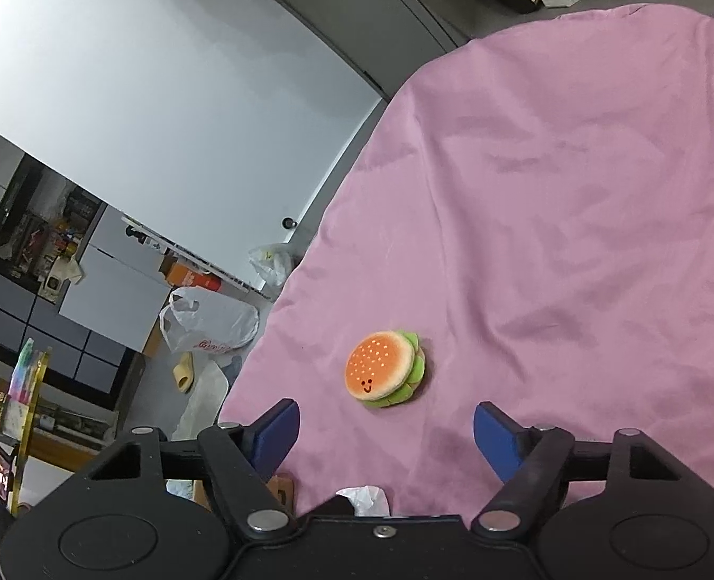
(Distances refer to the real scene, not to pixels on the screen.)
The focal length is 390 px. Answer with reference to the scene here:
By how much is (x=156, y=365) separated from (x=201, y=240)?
54.80 inches

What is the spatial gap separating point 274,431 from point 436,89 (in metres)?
0.397

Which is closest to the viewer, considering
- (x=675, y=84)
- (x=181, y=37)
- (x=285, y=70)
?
(x=675, y=84)

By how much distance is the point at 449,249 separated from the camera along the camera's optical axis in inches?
10.94

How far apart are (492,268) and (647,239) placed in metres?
0.104

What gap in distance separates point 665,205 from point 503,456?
18.3 centimetres

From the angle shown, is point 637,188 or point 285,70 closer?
point 637,188

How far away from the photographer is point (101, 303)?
6.773 ft

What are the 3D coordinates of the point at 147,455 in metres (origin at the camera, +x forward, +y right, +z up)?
(0.073, -0.047, -0.036)

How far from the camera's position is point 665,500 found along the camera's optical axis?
0.046 metres

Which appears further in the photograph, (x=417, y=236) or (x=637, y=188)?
(x=417, y=236)

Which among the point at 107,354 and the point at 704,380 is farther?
the point at 107,354

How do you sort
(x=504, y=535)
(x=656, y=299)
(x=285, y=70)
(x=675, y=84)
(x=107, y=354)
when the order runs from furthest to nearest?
1. (x=107, y=354)
2. (x=285, y=70)
3. (x=675, y=84)
4. (x=656, y=299)
5. (x=504, y=535)

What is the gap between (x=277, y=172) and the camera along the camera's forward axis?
4.362 feet

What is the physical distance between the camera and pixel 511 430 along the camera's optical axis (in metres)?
0.097

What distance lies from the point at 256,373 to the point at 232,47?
118.9cm

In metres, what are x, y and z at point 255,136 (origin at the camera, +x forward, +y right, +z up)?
(1.248, -0.351, 0.523)

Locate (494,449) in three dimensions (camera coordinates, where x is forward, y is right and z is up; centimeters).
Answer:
(10.6, 4.0, -4.7)

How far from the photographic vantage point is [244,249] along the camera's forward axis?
1.337 metres

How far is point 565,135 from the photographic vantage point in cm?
24.4

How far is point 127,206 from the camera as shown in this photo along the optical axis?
42.27 inches

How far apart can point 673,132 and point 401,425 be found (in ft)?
0.887

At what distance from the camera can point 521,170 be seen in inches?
10.35
